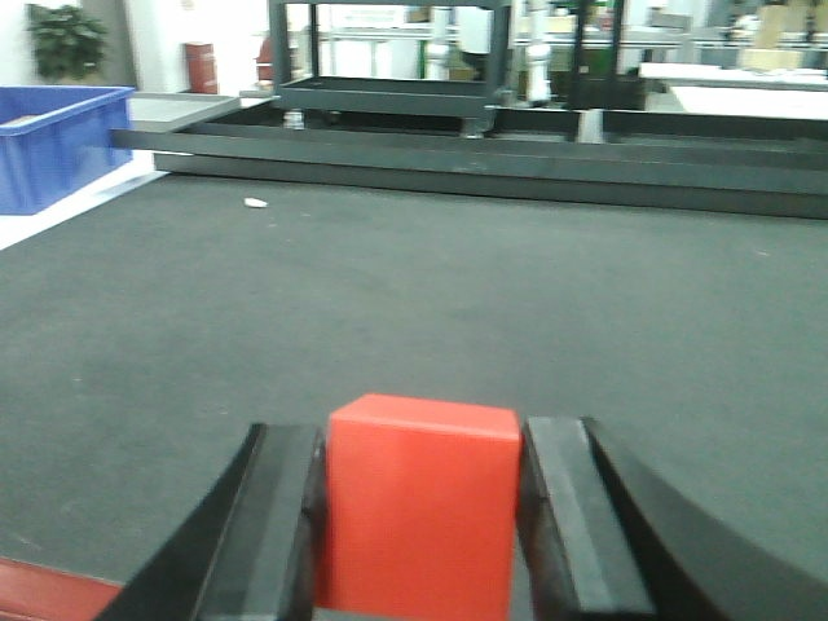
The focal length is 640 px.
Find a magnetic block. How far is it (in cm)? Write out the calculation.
Location: (421, 471)
Endpoints: (329, 502), (513, 515)
Size in pixels = √((513 − 329)² + (515 − 502)²) = 184 px
True size ≈ 3.1 cm
Distance = focal length × true size ÷ size in pixels = 640 × 3.1 ÷ 184 = 10.8 cm
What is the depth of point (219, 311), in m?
0.750
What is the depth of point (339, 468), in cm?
10.8
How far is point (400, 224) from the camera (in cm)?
101.2
